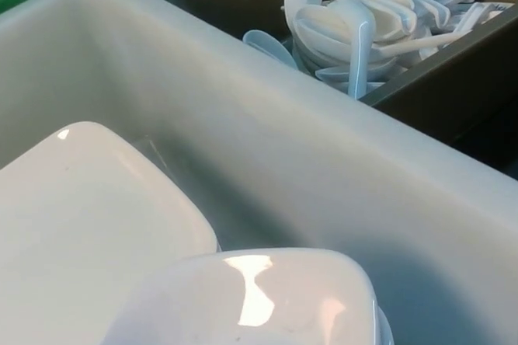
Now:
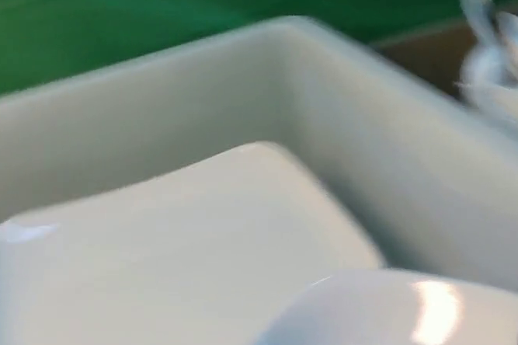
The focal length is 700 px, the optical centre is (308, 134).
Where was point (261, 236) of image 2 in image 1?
[97, 225]
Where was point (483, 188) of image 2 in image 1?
[296, 137]
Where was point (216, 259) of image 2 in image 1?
[53, 263]
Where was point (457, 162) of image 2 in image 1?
[267, 113]
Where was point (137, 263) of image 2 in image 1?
out of view
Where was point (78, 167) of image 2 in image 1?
out of view
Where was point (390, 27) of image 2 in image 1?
out of view
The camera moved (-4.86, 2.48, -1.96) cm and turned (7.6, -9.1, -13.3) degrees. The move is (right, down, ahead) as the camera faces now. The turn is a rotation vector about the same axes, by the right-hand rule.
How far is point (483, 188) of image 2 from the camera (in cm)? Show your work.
In image 1: (296, 137)
Lens distortion: small
With the camera's turn undone = (296, 137) rotated by (-7.6, 9.1, 13.3) degrees = (396, 240)
Shift in x = 396 - 483 = -87 px
Pixels from centre = 396 - 308 = 88 px
Depth = (focal length * move right - pixels from centre * move ahead) / shift = (700 * (-4.86) - 88 * (-1.96)) / (-87) = (-3402 - (-172.48)) / (-87) = -3229.52 / (-87) = 37.1 cm
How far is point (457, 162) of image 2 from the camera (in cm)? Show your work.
In image 1: (267, 113)
Lens distortion: small
With the camera's turn undone = (267, 113) rotated by (-7.6, 9.1, 13.3) degrees = (373, 210)
Shift in x = 373 - 457 = -84 px
Pixels from centre = 373 - 308 = 65 px
Depth = (focal length * move right - pixels from centre * move ahead) / shift = (700 * (-4.86) - 65 * (-1.96)) / (-84) = (-3402 - (-127.4)) / (-84) = -3274.6 / (-84) = 39.0 cm
